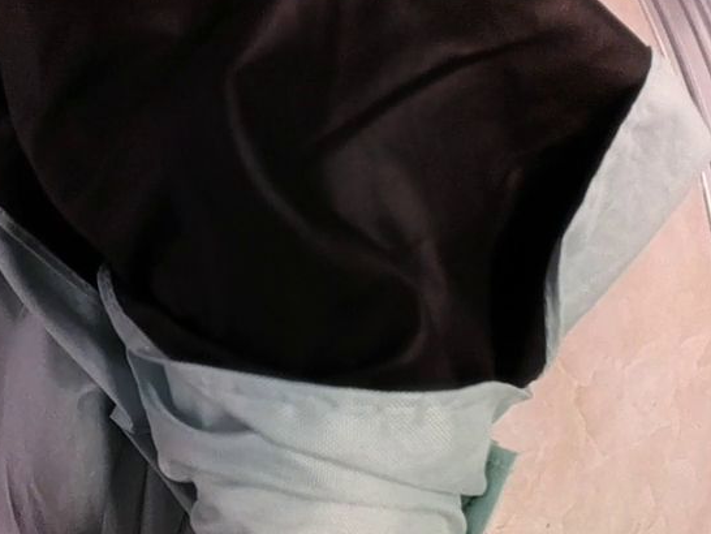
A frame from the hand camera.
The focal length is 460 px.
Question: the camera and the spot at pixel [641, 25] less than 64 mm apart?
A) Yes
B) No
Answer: B) No

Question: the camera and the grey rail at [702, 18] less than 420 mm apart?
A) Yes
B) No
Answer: A) Yes

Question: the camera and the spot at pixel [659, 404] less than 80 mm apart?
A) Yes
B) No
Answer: B) No

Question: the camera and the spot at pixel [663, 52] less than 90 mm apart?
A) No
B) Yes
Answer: A) No

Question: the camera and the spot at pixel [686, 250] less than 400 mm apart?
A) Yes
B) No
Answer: A) Yes

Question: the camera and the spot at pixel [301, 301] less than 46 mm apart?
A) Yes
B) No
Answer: B) No

